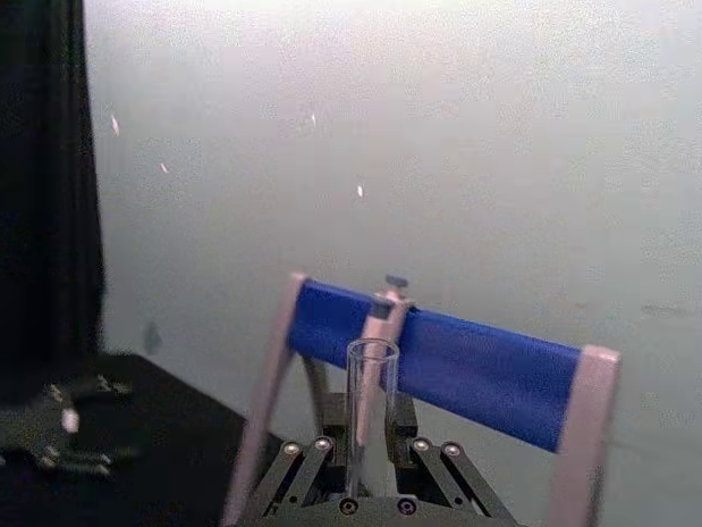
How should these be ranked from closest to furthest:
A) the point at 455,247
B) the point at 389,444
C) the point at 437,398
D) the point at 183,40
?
the point at 389,444, the point at 437,398, the point at 455,247, the point at 183,40

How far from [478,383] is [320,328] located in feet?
0.511

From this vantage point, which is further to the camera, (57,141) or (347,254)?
(57,141)

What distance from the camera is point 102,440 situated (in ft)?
1.976

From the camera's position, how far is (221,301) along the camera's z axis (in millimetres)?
708

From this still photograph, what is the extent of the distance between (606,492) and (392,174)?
1.179 ft

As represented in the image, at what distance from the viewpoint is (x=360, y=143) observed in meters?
0.514

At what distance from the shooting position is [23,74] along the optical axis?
33.44 inches

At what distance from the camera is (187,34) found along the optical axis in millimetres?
701

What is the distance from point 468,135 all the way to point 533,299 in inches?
6.58

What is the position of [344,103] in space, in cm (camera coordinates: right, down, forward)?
(-0.8, -18.7, 52.3)

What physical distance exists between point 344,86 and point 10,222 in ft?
2.480

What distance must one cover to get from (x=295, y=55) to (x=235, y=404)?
1.714ft

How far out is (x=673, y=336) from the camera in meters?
0.346

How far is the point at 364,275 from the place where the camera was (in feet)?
1.734

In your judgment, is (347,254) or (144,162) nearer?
(347,254)

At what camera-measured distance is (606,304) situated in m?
0.373

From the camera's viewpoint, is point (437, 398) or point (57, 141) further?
point (57, 141)

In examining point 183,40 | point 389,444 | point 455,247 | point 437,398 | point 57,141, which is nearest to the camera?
point 389,444

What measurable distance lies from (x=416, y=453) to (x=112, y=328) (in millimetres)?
995

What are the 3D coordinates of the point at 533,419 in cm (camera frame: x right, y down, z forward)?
(12.1, 10.3, 29.4)

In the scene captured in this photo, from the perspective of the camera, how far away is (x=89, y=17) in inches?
35.28

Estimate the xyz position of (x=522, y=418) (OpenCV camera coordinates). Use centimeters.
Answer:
(11.5, 10.4, 29.9)
